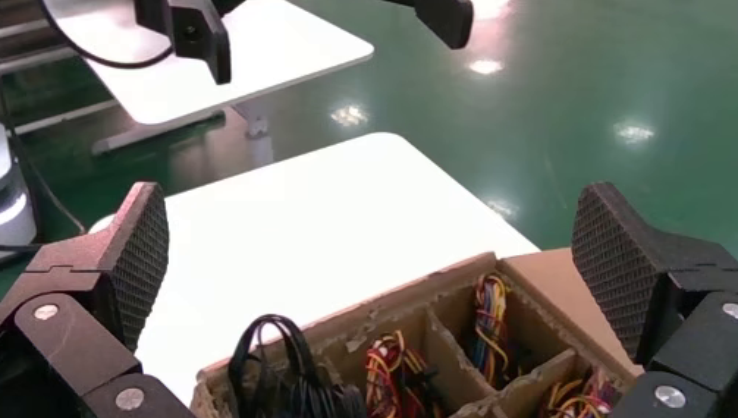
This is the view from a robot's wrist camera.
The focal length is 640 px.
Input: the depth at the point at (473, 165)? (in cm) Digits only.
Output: 228.3
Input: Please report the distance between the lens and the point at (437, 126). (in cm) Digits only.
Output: 248.8
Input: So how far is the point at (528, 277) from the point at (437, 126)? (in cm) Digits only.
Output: 201.9
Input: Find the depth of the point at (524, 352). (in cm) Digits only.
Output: 50.2
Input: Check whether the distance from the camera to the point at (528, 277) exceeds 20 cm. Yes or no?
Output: Yes.
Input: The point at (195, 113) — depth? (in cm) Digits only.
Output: 126.0
